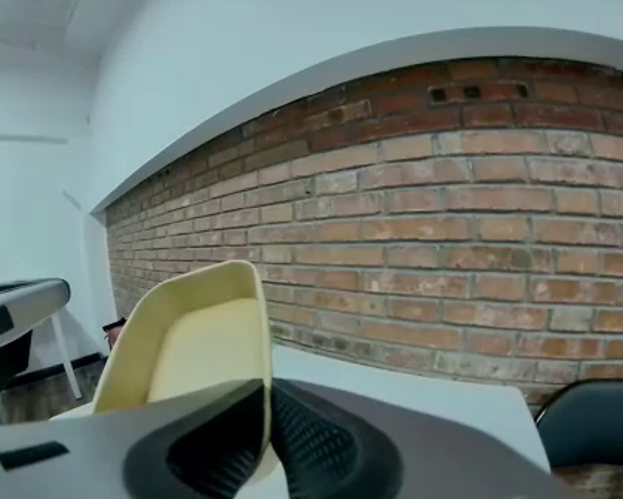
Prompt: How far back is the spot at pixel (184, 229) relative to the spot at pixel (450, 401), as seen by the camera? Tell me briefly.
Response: About 19.1 inches further away.

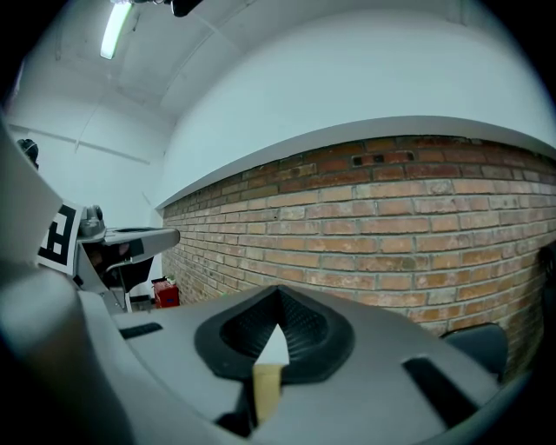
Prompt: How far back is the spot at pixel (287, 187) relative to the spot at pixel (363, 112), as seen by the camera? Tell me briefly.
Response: About 10.5 inches further away.

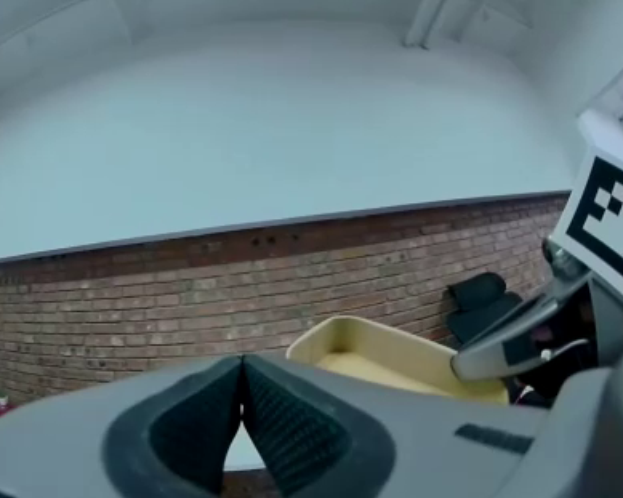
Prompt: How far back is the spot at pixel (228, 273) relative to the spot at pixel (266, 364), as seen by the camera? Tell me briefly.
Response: About 37.3 inches further away.

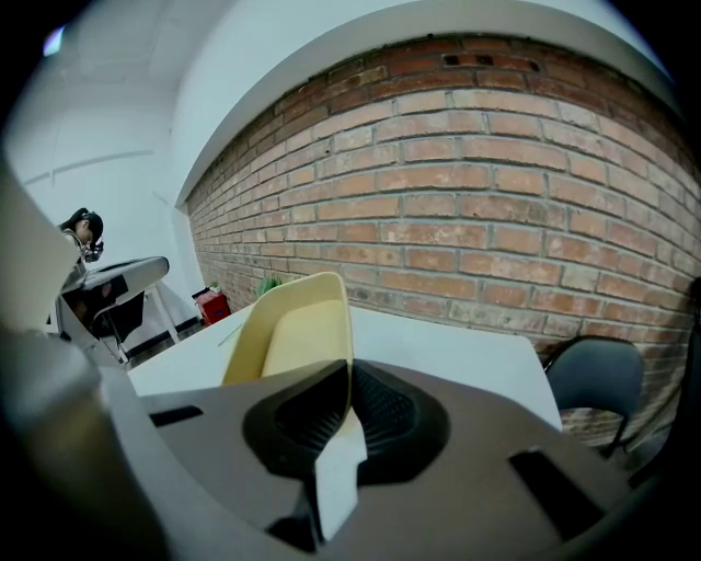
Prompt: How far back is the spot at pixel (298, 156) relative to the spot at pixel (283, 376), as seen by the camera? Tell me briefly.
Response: About 13.4 inches further away.

